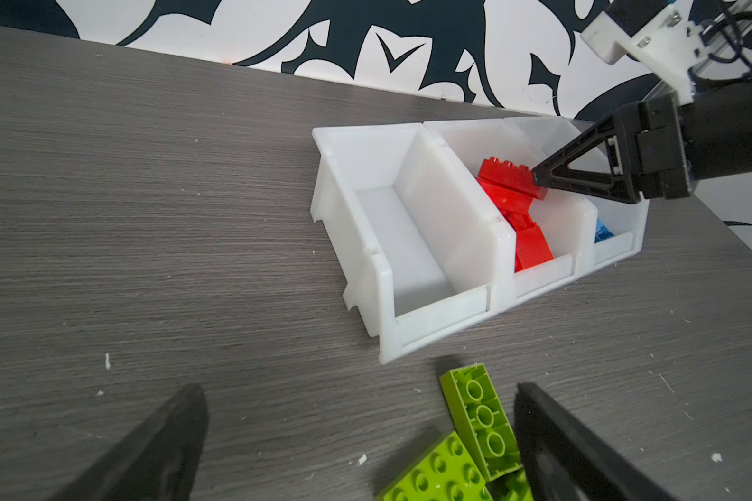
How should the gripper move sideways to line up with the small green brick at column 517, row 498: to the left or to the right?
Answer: Right
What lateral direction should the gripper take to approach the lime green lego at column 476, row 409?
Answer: Right
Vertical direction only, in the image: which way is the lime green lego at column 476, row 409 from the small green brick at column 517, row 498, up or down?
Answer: Up
